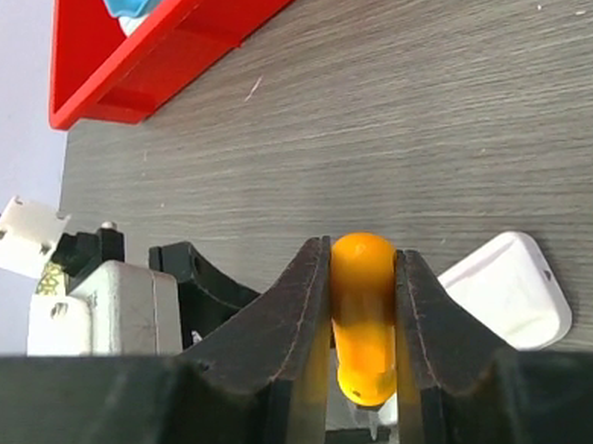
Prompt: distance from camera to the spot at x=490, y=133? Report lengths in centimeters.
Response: 27.3 centimeters or so.

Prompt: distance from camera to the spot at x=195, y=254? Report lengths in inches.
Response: Depth: 10.5 inches.

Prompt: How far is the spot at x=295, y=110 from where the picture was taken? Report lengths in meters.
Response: About 0.398 meters from the camera.

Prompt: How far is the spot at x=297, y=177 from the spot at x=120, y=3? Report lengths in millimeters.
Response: ~247 millimeters

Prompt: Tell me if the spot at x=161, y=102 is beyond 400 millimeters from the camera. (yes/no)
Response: Yes.

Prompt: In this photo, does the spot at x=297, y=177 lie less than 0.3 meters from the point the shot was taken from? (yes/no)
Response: No.

